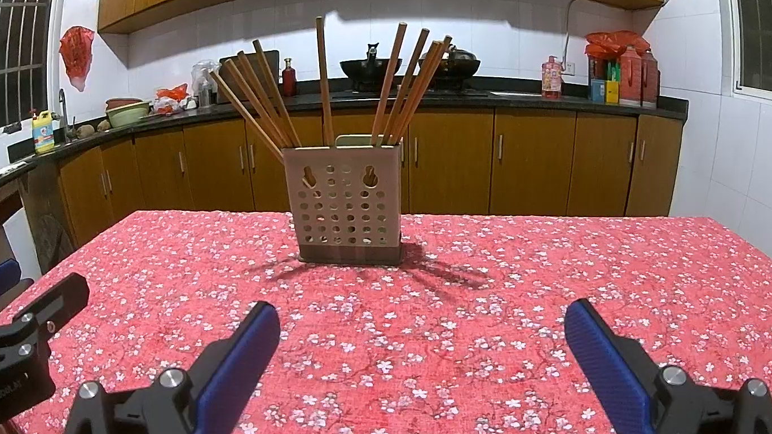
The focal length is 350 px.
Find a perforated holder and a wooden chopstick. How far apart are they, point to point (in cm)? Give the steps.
Perforated holder: pixel (344, 188), depth ≈ 37.5 cm
Wooden chopstick: pixel (375, 137), depth ≈ 34.9 cm
Gap in the image plane ≈ 6.3 cm
Depth gap = 37.5 - 34.9 = 2.6 cm
Distance = √(gap in the image plane² + depth gap²) = √(6.3² + 2.6²) = 6.8 cm
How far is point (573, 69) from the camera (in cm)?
195.8
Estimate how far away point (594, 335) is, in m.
0.089
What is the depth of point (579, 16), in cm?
183.7
